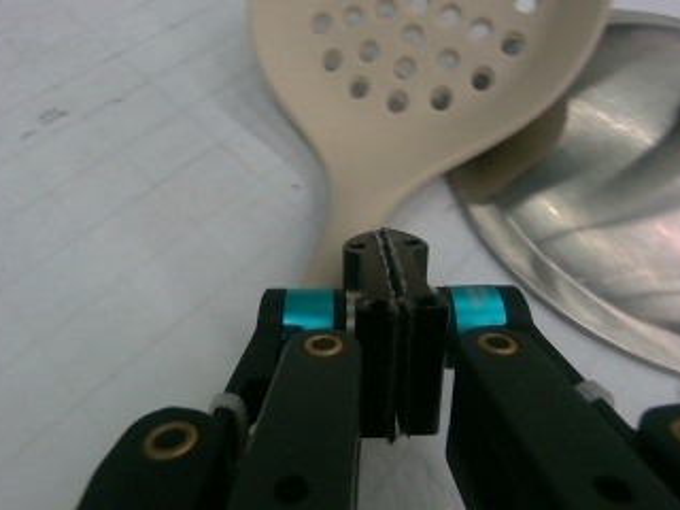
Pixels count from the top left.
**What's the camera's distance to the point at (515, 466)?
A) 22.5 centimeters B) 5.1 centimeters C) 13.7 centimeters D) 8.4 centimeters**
B

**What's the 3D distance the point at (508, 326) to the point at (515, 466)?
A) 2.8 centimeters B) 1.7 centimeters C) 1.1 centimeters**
A

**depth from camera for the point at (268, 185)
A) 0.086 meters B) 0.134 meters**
B

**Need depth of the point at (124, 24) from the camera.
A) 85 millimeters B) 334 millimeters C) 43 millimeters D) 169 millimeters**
D

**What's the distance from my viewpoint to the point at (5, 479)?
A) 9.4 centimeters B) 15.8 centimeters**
A

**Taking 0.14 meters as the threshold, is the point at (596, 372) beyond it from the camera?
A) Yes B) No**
B

